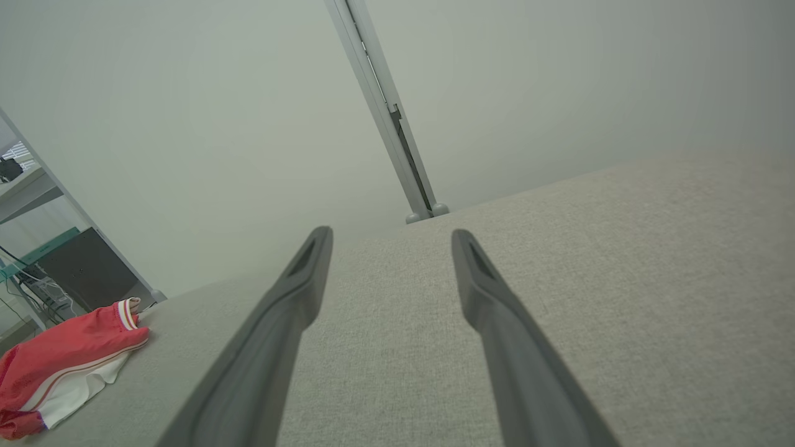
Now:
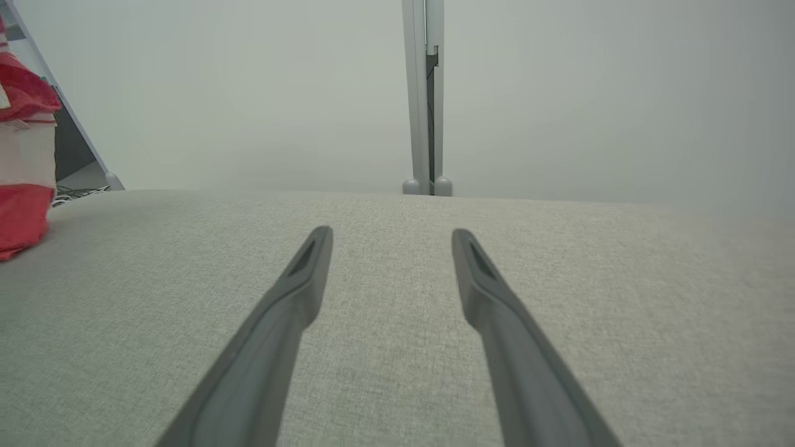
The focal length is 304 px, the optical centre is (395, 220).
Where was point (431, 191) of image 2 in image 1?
[430, 217]
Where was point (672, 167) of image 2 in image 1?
[626, 132]
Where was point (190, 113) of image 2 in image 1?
[215, 218]
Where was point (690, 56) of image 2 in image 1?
[597, 43]
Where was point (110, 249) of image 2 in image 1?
[188, 335]
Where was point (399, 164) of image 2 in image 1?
[396, 204]
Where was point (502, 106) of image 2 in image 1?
[464, 131]
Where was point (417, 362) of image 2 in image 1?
[435, 329]
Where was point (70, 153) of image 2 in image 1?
[110, 286]
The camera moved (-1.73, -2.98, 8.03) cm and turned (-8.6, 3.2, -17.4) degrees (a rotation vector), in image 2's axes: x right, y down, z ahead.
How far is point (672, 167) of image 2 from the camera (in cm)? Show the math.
Match in image 1: (626, 132)
Lens distortion: too large to triangulate
Depth by eye ≈ 53.6 cm
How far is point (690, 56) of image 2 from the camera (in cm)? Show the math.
Match in image 1: (597, 43)
Lens distortion: too large to triangulate
Depth by eye ≈ 44.3 cm
